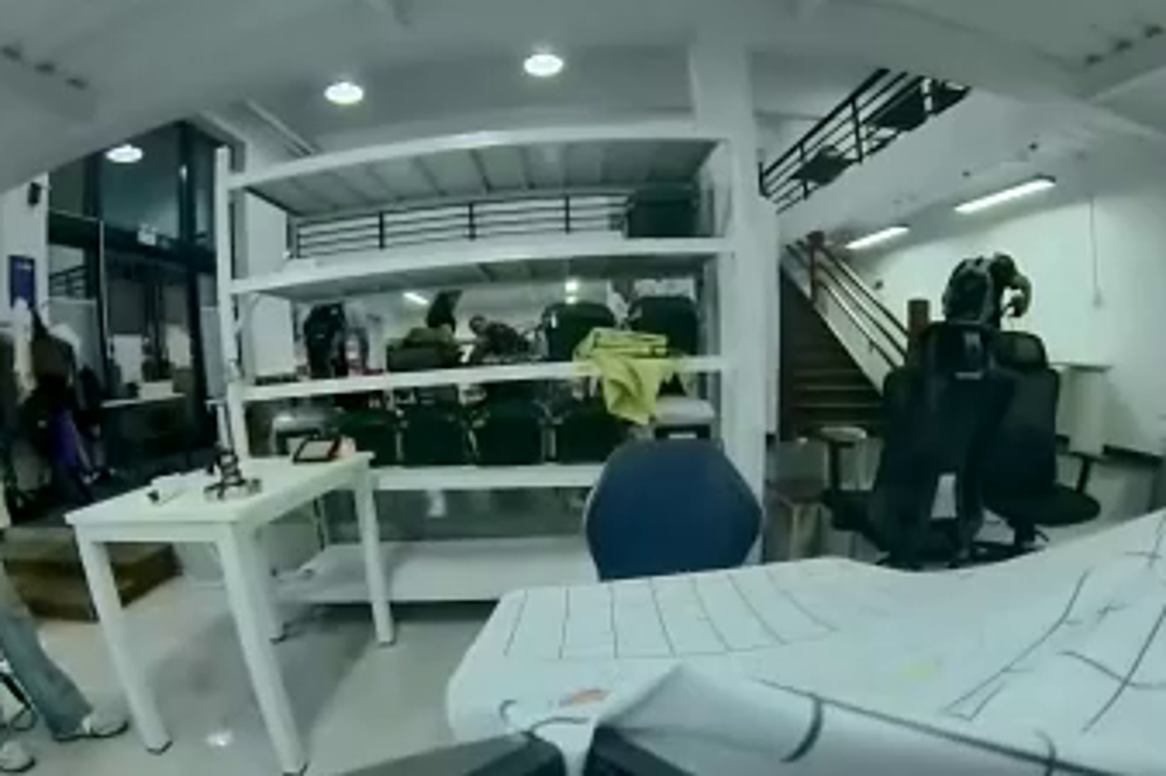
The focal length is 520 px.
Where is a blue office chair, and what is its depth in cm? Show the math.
Location: (674, 512)
Edges: (589, 510), (757, 494)
Span in pixels = √((757 − 589)² + (510 − 494)²) = 169 px
Physical span ≈ 40.4 cm
Depth = focal length × physical span / span in pixels = 520 × 40.4 / 169 = 124.3 cm
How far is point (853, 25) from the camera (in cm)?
183.5
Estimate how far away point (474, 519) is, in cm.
252.4
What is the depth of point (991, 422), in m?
1.407
